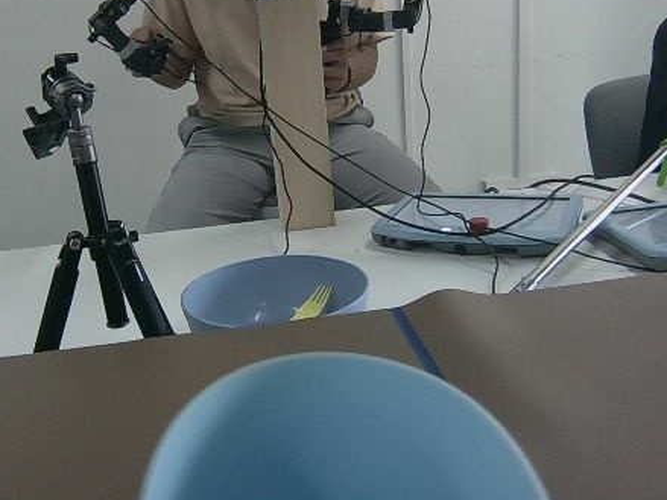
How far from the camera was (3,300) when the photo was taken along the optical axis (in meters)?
1.023

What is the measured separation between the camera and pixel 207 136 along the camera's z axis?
5.184 feet

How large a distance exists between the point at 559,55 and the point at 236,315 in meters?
2.207

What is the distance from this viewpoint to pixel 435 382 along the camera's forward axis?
19.6 cm

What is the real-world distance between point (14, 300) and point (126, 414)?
604 mm

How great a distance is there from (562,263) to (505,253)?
79 millimetres

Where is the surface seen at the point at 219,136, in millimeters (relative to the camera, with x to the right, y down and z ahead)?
(-258, -258, 1578)

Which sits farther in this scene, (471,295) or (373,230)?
(373,230)

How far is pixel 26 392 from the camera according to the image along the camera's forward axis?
54.7 cm

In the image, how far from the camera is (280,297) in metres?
0.811

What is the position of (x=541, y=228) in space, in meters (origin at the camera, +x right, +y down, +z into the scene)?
(0.302, -0.032, 1.056)

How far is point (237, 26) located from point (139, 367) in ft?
3.625

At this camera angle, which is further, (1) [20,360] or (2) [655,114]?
(2) [655,114]

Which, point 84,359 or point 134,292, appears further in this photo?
point 134,292

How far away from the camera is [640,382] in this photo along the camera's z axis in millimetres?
509

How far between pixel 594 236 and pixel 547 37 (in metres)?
1.726

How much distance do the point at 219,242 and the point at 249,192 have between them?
33.6 centimetres

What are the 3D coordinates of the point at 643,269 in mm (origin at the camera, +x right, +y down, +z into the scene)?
(403, 25, 959)

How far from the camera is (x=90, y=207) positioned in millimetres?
652

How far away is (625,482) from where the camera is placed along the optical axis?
412 mm

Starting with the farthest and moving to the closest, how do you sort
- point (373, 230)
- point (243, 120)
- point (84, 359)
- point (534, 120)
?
1. point (534, 120)
2. point (243, 120)
3. point (373, 230)
4. point (84, 359)

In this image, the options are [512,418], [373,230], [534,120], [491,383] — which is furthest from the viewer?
[534,120]

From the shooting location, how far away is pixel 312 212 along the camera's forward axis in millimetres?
1226
